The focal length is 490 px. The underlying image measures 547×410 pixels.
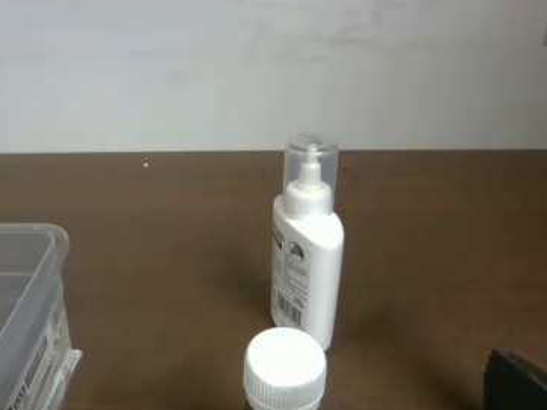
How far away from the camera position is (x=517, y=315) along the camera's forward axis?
377mm

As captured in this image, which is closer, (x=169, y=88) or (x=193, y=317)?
(x=193, y=317)

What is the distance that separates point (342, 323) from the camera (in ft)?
1.18

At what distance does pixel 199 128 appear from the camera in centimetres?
63.4

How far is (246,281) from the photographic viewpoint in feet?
1.30

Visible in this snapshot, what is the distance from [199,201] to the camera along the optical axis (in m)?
0.52

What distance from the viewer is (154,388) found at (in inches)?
11.77

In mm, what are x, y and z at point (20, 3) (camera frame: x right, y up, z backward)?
(-298, 238, -542)

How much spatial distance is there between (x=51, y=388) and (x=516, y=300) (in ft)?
1.10

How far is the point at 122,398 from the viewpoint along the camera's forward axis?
29.1 cm

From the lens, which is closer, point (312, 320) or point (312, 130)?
point (312, 320)

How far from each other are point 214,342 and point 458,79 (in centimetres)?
46.2

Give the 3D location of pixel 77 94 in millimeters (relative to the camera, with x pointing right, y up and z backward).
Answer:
(-251, 142, -599)

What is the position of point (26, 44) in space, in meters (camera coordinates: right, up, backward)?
(-0.303, 0.197, -0.565)

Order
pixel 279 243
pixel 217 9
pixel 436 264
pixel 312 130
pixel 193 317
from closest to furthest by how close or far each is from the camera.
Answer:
pixel 279 243
pixel 193 317
pixel 436 264
pixel 217 9
pixel 312 130

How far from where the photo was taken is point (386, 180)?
0.57m

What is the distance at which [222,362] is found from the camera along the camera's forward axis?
32.1cm

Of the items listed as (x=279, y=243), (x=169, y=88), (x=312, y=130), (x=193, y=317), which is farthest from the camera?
(x=312, y=130)

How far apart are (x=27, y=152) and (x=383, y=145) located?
1.562 ft

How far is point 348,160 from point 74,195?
13.05 inches

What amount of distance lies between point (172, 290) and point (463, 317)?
0.22 metres

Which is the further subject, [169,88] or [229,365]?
[169,88]

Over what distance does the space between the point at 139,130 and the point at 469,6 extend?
417mm
